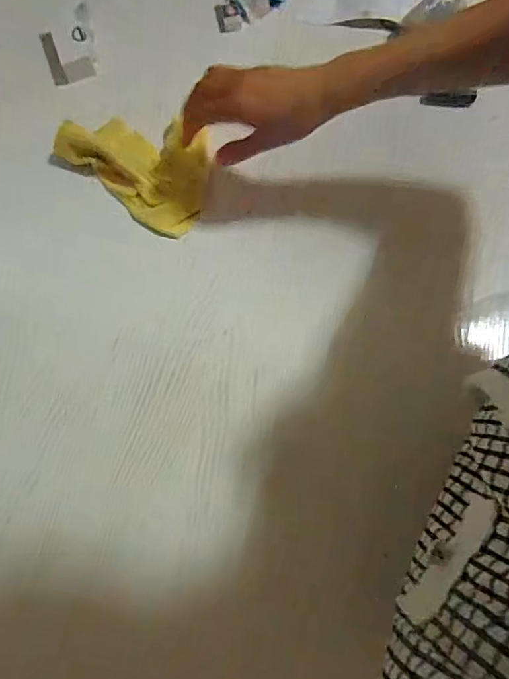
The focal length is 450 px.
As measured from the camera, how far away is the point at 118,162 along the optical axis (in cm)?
48.1

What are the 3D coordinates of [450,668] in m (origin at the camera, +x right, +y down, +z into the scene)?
(0.080, 0.137, 0.194)

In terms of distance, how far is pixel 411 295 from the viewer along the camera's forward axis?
1.615 feet

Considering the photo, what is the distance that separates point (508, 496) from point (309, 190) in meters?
0.356

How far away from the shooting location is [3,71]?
571 mm

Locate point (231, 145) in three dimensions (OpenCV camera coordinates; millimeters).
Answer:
(-23, -177, 410)

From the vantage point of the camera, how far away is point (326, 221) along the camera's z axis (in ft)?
1.608

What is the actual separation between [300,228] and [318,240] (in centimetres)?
2.3

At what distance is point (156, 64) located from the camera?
0.656 m

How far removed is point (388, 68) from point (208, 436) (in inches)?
13.77

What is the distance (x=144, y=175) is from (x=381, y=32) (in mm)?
342

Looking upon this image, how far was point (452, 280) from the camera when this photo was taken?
1.609 ft

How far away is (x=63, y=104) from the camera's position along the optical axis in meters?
0.636

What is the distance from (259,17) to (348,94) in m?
0.285

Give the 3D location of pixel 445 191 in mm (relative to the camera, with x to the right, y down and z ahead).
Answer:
(193, -152, 489)

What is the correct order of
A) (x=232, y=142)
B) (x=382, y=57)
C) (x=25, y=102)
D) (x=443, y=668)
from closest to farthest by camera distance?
(x=443, y=668) < (x=382, y=57) < (x=232, y=142) < (x=25, y=102)

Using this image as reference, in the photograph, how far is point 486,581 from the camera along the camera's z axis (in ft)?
0.720

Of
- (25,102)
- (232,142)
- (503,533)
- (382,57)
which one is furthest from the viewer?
(25,102)

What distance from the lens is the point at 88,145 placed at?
473 mm

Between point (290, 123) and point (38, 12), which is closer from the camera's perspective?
point (290, 123)

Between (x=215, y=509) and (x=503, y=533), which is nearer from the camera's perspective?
(x=503, y=533)

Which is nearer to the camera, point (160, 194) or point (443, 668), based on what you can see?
point (443, 668)

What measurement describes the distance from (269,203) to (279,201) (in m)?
0.011
